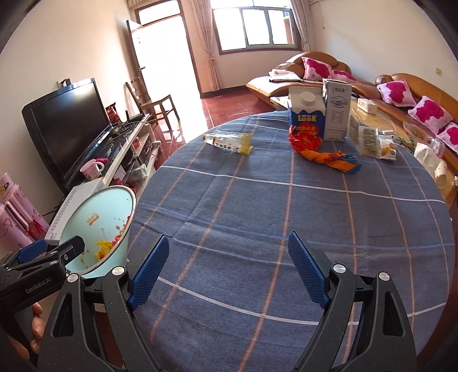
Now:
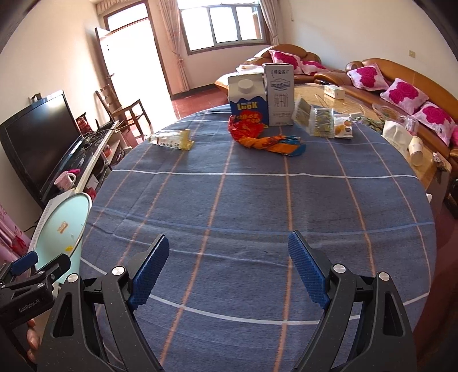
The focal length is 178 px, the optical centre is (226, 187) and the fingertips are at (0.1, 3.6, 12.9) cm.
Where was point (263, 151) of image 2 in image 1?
[322, 165]
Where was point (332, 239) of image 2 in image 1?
[384, 253]
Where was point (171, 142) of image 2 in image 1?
[229, 144]
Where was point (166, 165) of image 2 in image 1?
[226, 168]
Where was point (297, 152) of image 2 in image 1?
[353, 170]
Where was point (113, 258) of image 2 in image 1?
[177, 266]
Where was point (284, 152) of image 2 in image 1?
[342, 169]
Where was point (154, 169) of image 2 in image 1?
[213, 170]
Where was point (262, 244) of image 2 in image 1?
[333, 255]
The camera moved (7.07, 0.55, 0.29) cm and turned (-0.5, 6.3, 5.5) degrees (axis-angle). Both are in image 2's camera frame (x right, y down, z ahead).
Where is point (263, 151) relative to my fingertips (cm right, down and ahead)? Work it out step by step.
Same point in image 1: (322, 165)
Lens distortion: too large to triangulate
Depth by eye: about 28.5 cm
Right of the camera: about 6.1 cm
Down from the camera: about -6.1 cm
From the fingertips = (right, down, depth) - fingertips = (6.1, -6.1, 28.5) - (0.1, 3.6, 12.9) = (6.0, -9.7, 15.6) cm
Between the fingers? no
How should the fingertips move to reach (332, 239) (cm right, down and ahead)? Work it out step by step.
Same point in image 1: (384, 253)
Lens distortion: too large to triangulate
Depth by eye: about 15.4 cm
Right of the camera: about 11.0 cm
Down from the camera: about 5.4 cm
From the fingertips = (right, down, depth) - fingertips = (11.0, 5.4, 15.4) - (0.1, 3.6, 12.9) = (10.9, 1.8, 2.5) cm
Between the fingers? no
